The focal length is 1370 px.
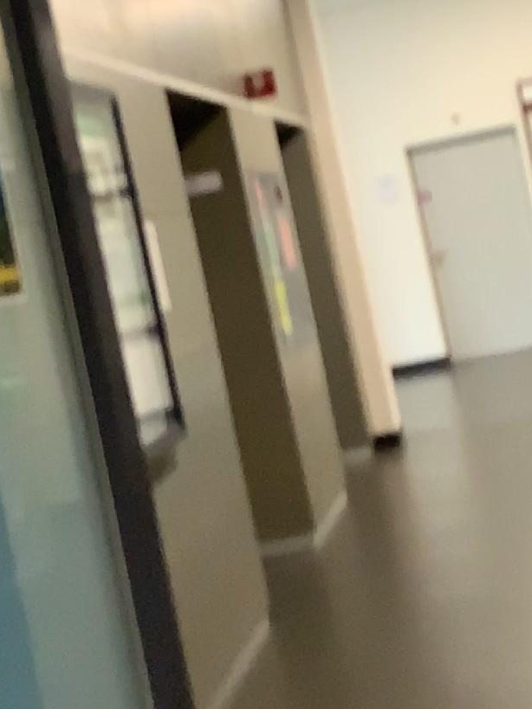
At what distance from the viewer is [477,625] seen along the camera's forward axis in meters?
4.62

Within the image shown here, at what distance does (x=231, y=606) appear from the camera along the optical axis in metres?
4.70

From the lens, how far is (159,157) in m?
4.77

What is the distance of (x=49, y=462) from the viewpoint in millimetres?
2047

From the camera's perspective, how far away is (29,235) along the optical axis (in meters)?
2.08

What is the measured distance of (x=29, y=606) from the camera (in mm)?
1992

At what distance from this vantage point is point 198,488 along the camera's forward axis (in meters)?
4.58

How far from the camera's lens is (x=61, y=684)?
2.11m
